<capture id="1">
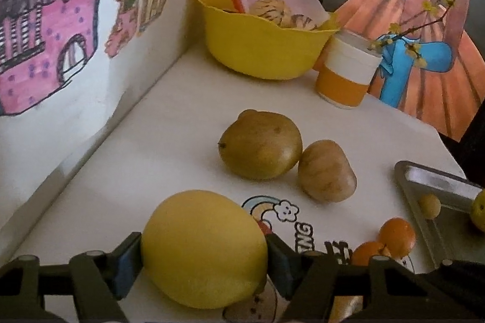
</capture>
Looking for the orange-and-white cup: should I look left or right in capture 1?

right

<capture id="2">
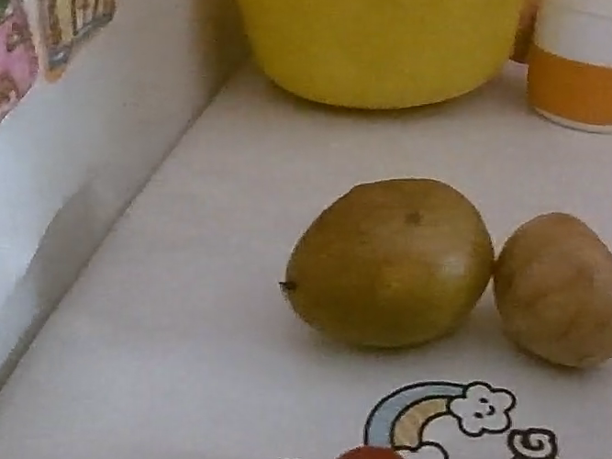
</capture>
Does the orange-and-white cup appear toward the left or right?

right

